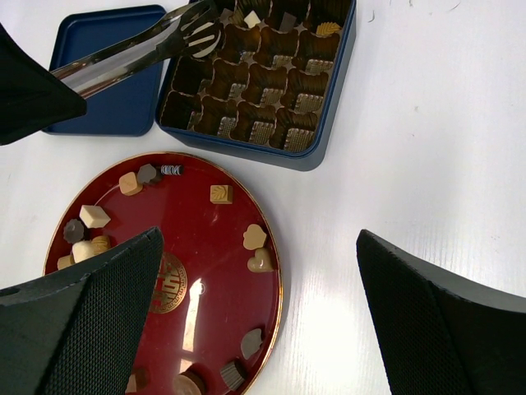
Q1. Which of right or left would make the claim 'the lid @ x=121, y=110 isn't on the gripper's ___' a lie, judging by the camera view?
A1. Left

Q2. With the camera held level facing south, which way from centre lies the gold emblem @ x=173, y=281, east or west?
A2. East

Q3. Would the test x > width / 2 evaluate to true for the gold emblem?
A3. No

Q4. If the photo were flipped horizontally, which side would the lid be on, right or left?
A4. Right

